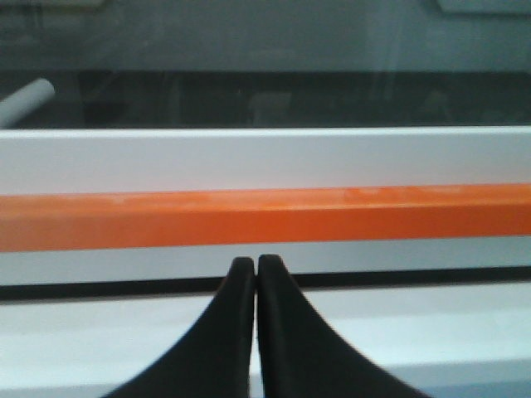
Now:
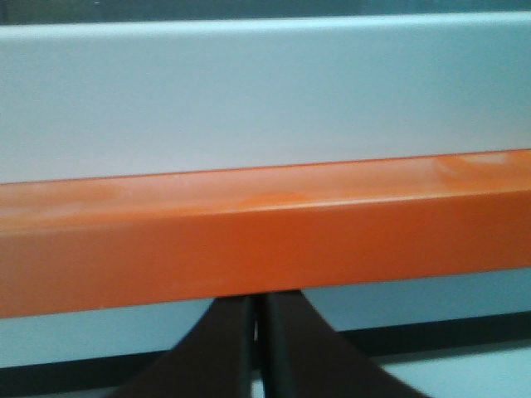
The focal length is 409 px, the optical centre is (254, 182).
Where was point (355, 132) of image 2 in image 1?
[316, 169]
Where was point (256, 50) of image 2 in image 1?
[274, 134]
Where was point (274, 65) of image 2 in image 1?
[281, 140]
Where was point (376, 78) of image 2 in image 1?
[326, 147]
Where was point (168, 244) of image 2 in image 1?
[234, 213]
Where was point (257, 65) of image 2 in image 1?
[274, 140]
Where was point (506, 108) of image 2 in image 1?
[387, 162]
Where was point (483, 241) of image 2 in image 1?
[363, 221]
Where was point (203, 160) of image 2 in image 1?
[247, 177]
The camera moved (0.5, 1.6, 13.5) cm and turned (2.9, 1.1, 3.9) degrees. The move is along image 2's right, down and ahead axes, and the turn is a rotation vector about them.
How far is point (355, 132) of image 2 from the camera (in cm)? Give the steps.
In image 1: (316, 169)
Lens distortion: small
With the camera's turn undone = (316, 169) rotated by (-2.9, -1.1, -3.9) degrees = (308, 186)
Shift in y = 186 - 132 = 54 px
Pixels from centre = 186 - 182 = 4 px
Depth = (focal length * move down - pixels from centre * move ahead) / shift = (409 * 1.6 - 4 * 13.5) / 54 = (654.4 - 54) / 54 = 600.4 / 54 = 11.1 cm
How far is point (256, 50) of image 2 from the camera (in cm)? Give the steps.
In image 1: (274, 134)
Lens distortion: small
With the camera's turn undone = (274, 134) rotated by (-2.9, -1.1, -3.9) degrees = (263, 154)
Shift in y = 154 - 50 = 104 px
Pixels from centre = 154 - 182 = -28 px
Depth = (focal length * move down - pixels from centre * move ahead) / shift = (409 * 1.6 - (-28) * 13.5) / 104 = (654.4 - (-378)) / 104 = 1032.4 / 104 = 9.9 cm
